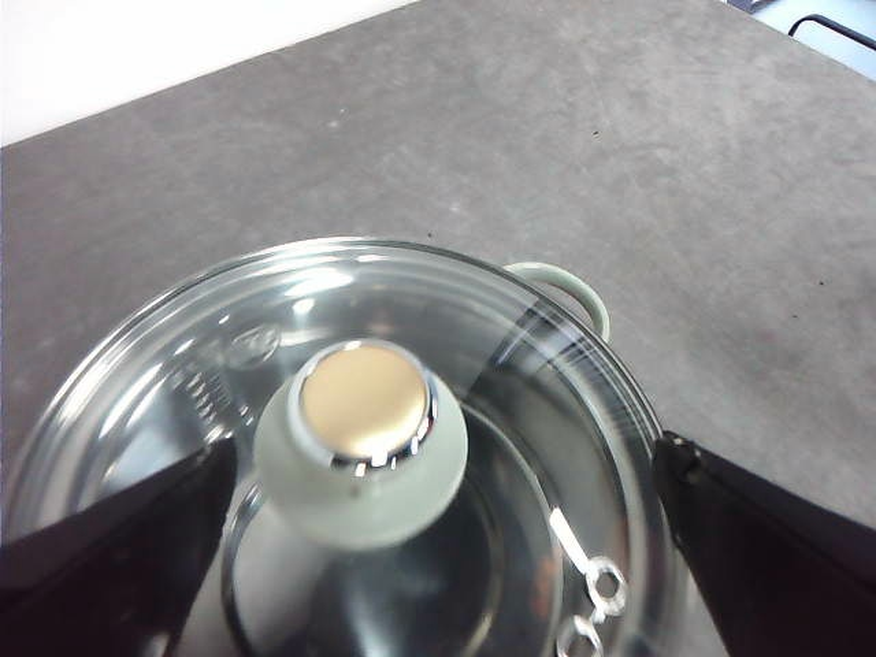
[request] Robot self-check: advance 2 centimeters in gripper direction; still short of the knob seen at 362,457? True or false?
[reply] True
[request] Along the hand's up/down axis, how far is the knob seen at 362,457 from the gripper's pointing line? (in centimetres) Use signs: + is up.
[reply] -3.2
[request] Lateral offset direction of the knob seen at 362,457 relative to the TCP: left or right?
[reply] left
